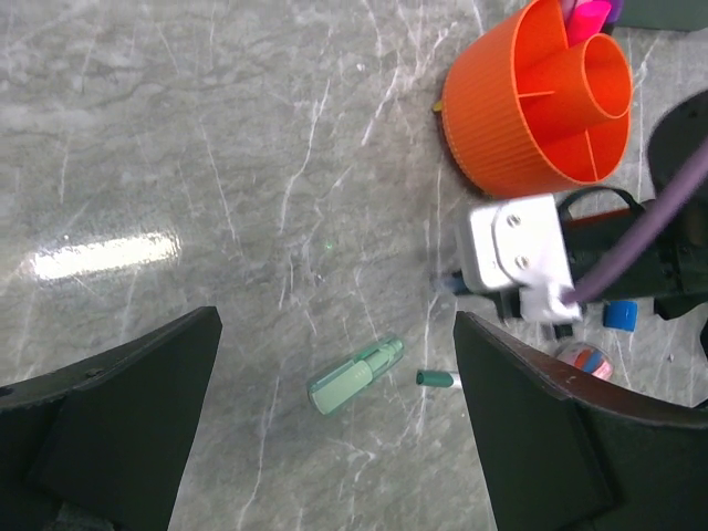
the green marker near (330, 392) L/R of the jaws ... left
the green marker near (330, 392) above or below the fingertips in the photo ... below
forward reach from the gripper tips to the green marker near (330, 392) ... 51 millimetres
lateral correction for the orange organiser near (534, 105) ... right: 144 millimetres
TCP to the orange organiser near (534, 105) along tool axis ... 231 millimetres
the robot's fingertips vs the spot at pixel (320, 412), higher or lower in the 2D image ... higher
